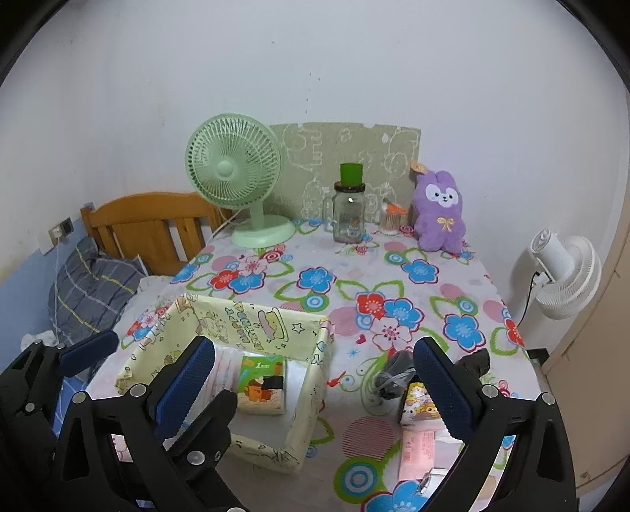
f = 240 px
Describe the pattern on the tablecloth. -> Colourful flowers on white
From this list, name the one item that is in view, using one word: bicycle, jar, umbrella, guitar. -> Jar
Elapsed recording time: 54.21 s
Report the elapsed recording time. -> The elapsed recording time is 54.21 s.
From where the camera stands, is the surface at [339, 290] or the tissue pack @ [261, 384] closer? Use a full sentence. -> Of the surface at [339, 290] and the tissue pack @ [261, 384], nearest the camera position is the tissue pack @ [261, 384].
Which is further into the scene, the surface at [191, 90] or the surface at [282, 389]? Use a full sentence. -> When the surface at [191, 90] and the surface at [282, 389] are compared by camera distance, the farther is the surface at [191, 90].
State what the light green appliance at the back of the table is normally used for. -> It is normally used to blow air and keep people cool.
